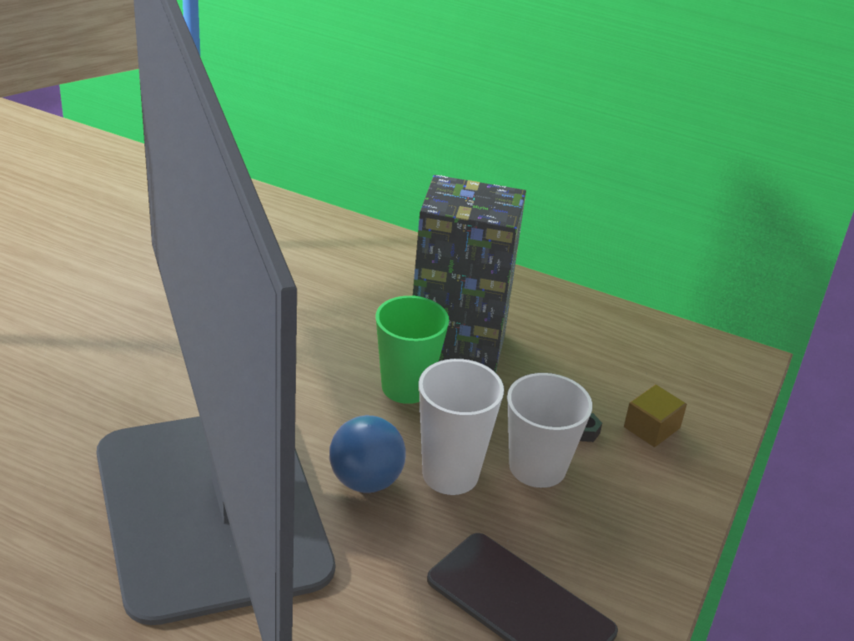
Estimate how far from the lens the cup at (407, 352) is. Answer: The cup at (407, 352) lies at roughly 111.4 cm from the camera.
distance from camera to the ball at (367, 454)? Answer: The camera depth at the ball at (367, 454) is 102.3 cm.
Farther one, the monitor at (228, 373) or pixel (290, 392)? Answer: Seen from the camera, of the monitor at (228, 373) and pixel (290, 392) the further one is the monitor at (228, 373).
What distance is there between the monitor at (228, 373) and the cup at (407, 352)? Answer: The monitor at (228, 373) and the cup at (407, 352) are 34.2 cm apart.
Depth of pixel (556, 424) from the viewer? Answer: Pixel (556, 424) is at a depth of 110.6 cm.
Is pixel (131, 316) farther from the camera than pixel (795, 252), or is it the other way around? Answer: Comparing pixel (795, 252) and pixel (131, 316), the more distant object is pixel (795, 252).
